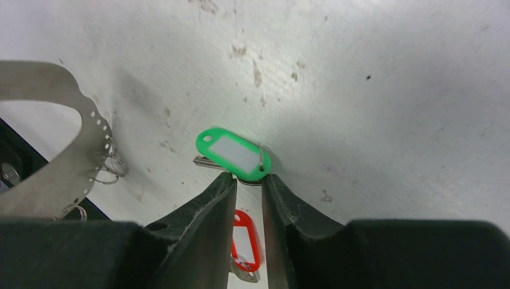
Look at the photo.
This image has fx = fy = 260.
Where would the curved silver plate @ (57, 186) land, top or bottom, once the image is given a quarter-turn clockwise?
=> top
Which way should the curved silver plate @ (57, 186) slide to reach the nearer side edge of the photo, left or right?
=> left
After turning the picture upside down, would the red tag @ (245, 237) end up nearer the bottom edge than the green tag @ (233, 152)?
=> no
